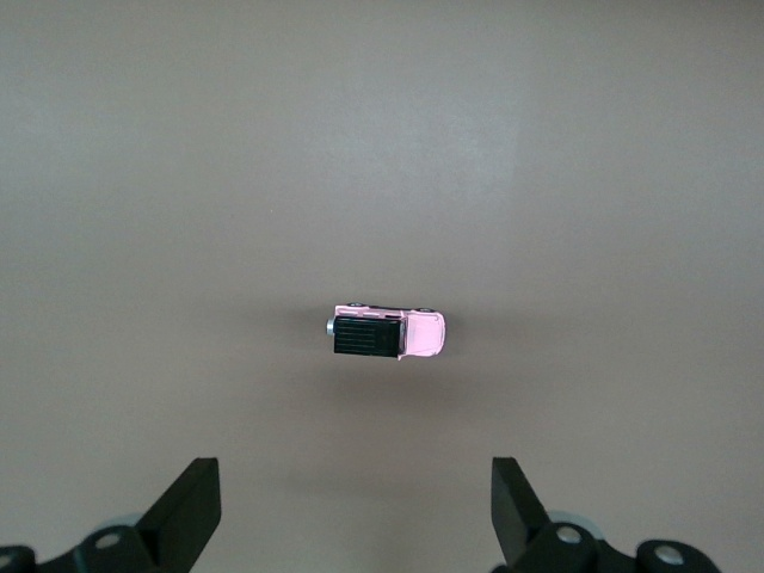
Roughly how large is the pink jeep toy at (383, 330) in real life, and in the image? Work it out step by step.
True size ~ 12.9 cm
Edge pixels: (327, 326), (445, 336)
Size in the image = sqrt((445 - 327)**2 + (336 - 326)**2) = 118 px
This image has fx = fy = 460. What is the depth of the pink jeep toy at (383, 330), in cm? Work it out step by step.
Distance = focal length * true size / size in the image = 460 * 12.9 / 118 = 50.3 cm
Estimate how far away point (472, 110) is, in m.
0.51
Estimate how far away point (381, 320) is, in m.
0.49
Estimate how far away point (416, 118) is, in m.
0.51
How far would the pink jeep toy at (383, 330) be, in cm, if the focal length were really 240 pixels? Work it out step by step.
Distance = focal length * true size / size in the image = 240 * 12.9 / 118 = 26.2 cm
